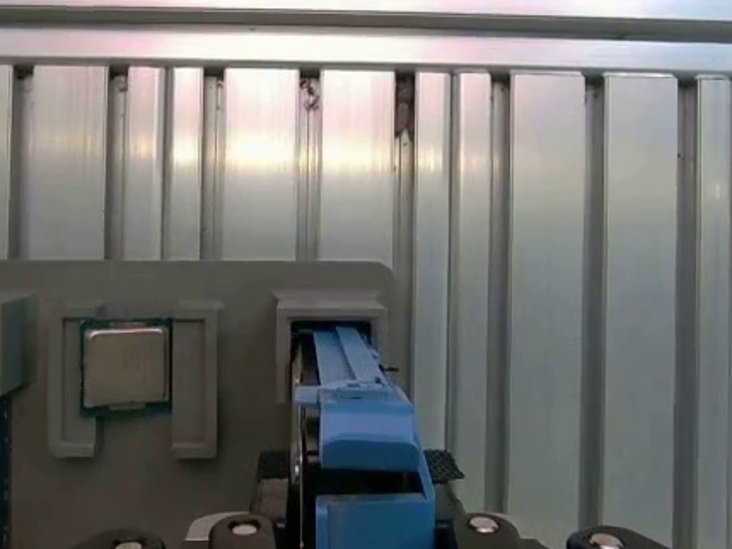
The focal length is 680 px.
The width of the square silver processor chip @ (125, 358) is 0.032 metres.
